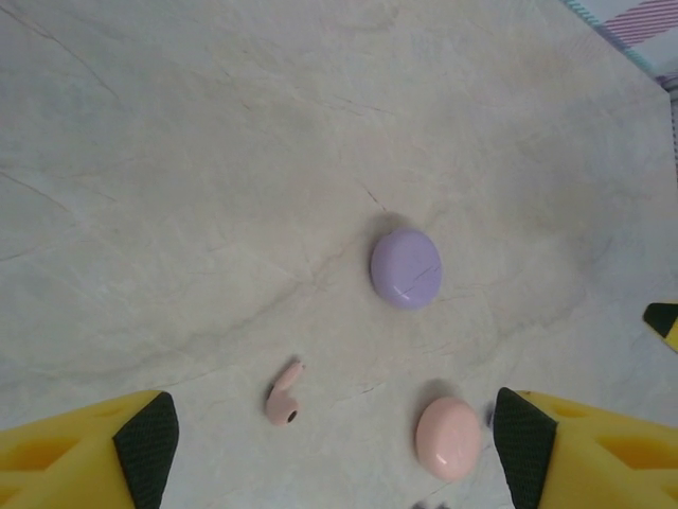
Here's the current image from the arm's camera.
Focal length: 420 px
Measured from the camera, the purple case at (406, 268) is 9.5 in away.
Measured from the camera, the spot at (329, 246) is 9.3 in away.
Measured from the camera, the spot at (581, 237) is 16.3 in away.
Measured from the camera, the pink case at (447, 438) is 9.8 in away.
